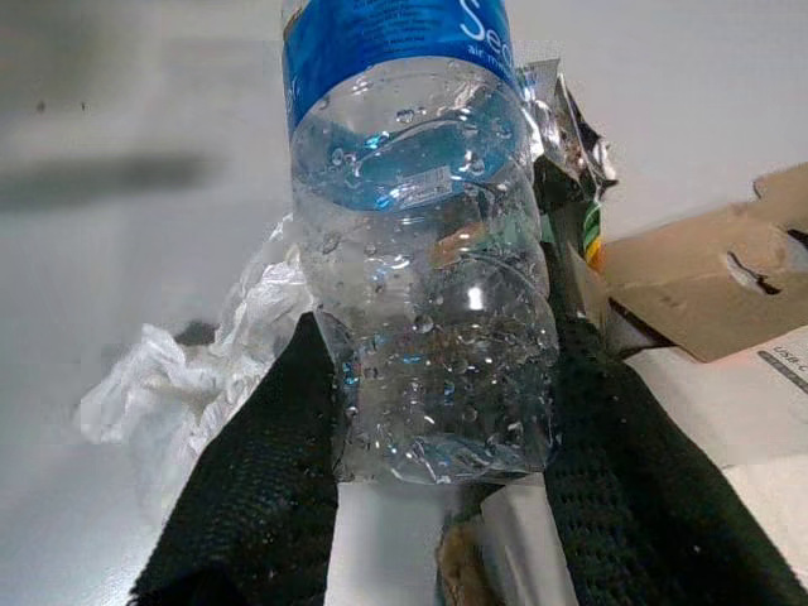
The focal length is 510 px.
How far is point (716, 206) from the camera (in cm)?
17.4
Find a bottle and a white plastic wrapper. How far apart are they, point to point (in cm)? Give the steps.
Bottle: at (417, 215), depth ≈ 9.1 cm
White plastic wrapper: at (167, 398), depth ≈ 12.7 cm
Offset in the image plane ≈ 7.4 cm
Depth offset = 12.7 - 9.1 = 3.6 cm
Straight-line distance = √(offset in the image plane² + depth offset²) = √(7.4² + 3.6²) = 8.2 cm
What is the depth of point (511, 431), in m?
0.08
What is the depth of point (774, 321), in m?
0.15
